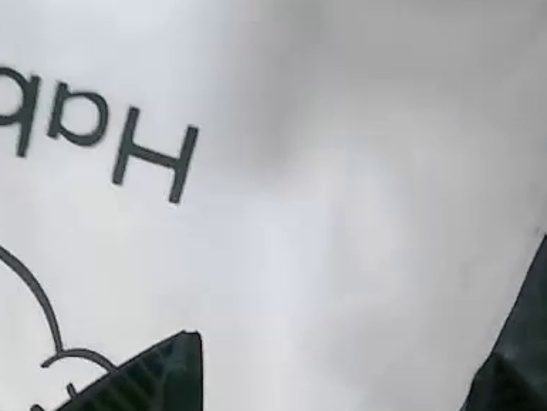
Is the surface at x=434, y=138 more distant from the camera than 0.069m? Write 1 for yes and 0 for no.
1
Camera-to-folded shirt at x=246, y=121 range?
Approximately 0.17m
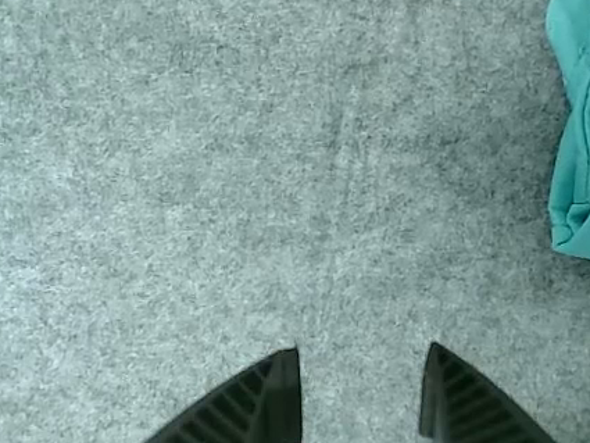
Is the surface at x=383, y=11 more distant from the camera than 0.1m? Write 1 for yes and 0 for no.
1
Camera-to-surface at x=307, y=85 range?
Approximately 0.24m
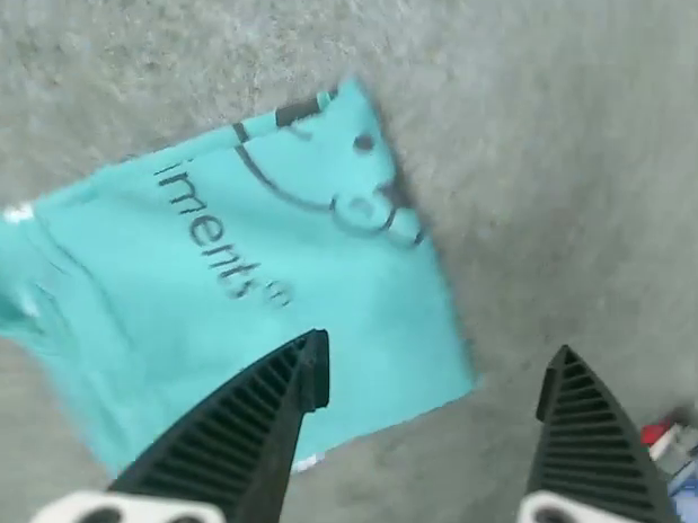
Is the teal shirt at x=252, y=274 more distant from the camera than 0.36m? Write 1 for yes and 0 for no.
0
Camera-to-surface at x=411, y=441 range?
Approximately 0.25m
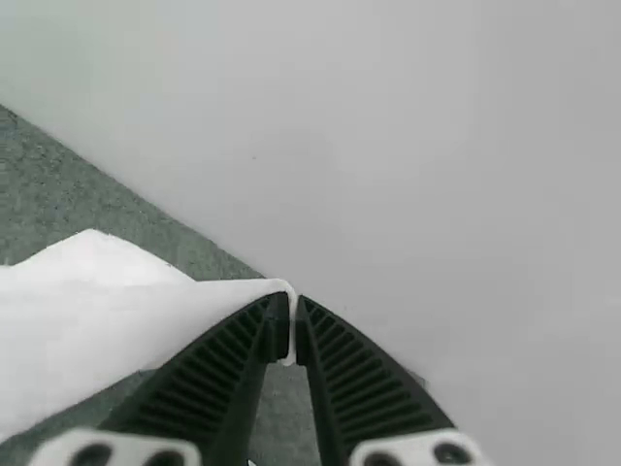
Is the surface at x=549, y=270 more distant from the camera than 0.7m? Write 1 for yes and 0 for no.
0
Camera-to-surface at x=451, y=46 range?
Approximately 0.35m
